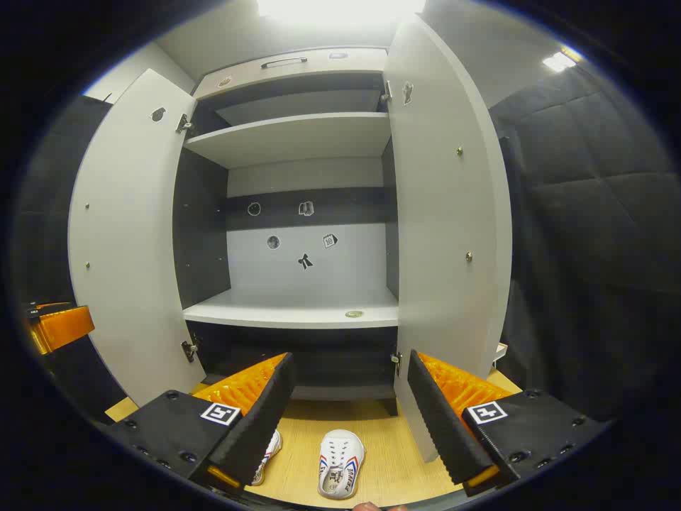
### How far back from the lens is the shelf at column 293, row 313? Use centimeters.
roughly 42.7 centimeters

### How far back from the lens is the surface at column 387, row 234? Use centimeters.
roughly 62.2 centimeters

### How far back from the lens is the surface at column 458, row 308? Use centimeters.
roughly 17.2 centimeters

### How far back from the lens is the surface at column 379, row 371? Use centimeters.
roughly 45.5 centimeters

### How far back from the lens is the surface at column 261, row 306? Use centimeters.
roughly 47.6 centimeters

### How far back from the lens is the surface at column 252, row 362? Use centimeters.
roughly 49.1 centimeters

